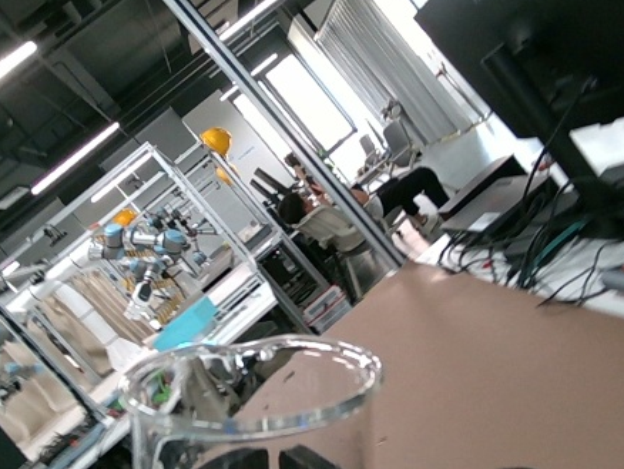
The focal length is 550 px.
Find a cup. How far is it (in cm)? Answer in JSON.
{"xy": [252, 446], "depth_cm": 10.4}
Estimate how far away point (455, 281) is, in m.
1.09
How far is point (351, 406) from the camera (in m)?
0.11
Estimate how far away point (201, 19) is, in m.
1.30
